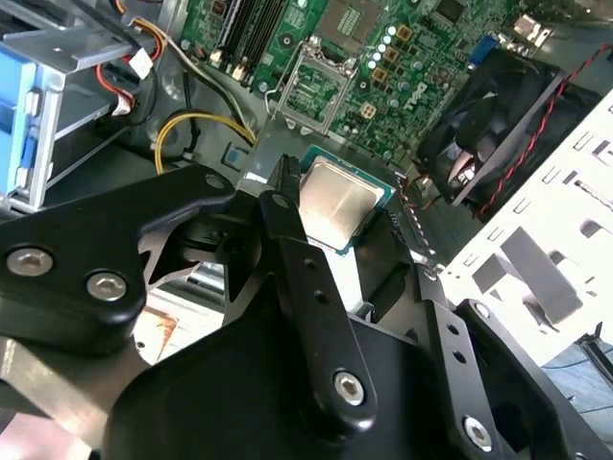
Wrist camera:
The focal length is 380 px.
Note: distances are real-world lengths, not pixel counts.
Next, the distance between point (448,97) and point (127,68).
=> about 28.7 cm
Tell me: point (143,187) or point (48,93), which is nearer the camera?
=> point (143,187)
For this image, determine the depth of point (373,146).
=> about 36.3 cm
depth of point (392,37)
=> about 31.2 cm
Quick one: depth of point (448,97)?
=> about 33.8 cm
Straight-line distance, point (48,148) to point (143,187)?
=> about 16.8 cm
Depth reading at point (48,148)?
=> about 21.4 cm
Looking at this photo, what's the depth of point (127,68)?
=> about 33.3 cm
